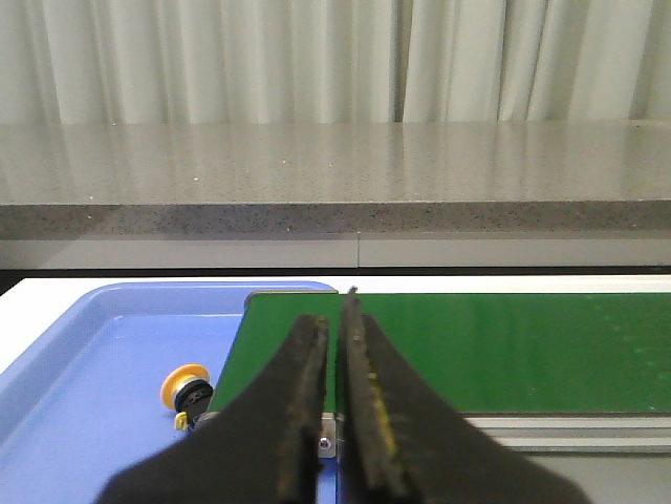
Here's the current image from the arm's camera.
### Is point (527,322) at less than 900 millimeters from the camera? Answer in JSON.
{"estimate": true}

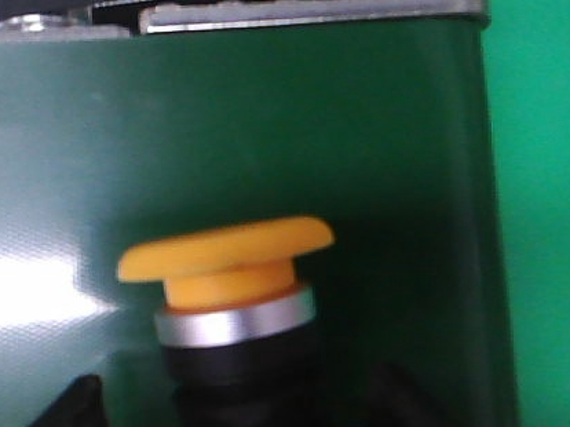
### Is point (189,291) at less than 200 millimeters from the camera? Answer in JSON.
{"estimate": true}

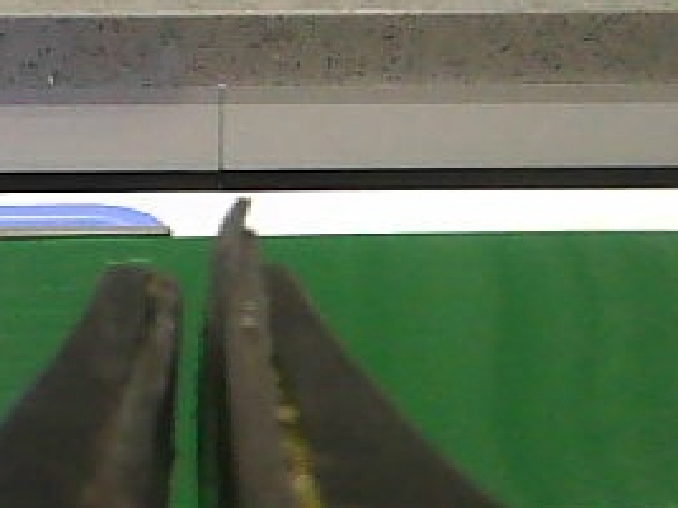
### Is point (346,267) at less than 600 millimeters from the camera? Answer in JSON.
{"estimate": true}

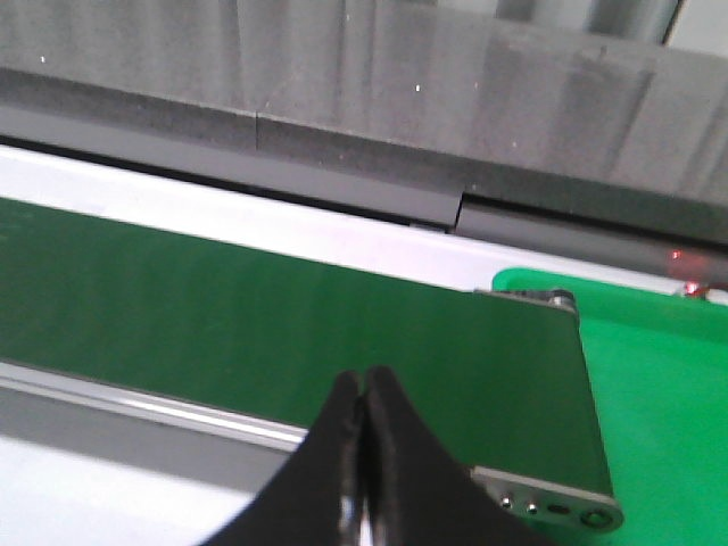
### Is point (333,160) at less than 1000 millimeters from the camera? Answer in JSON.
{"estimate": true}

